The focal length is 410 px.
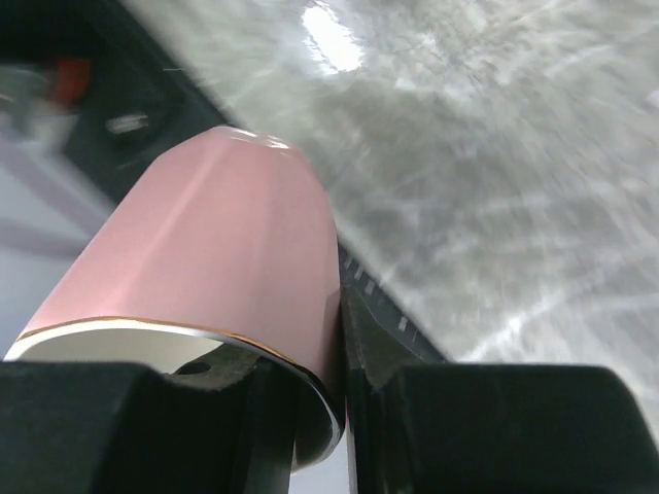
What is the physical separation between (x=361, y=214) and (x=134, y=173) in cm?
16.4

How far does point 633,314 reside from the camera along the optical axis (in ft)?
0.825

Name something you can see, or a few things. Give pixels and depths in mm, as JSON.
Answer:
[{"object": "pink mug", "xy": [228, 258], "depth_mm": 98}]

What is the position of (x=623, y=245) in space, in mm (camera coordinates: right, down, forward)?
(166, 0, 232)

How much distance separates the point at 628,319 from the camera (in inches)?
10.00

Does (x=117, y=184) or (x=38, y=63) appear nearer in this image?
(x=38, y=63)

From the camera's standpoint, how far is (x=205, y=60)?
0.240 metres

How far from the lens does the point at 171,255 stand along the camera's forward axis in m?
0.094

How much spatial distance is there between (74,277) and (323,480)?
40.9cm

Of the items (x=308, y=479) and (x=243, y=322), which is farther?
(x=308, y=479)

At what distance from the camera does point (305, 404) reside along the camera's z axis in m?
0.119

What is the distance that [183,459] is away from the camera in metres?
0.042

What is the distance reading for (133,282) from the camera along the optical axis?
8.8cm

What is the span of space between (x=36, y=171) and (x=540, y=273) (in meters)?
0.372

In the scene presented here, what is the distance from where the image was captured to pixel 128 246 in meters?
0.098

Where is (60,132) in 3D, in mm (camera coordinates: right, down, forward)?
(-197, -81, 284)

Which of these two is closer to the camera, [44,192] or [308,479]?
[44,192]

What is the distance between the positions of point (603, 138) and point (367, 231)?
5.58 inches
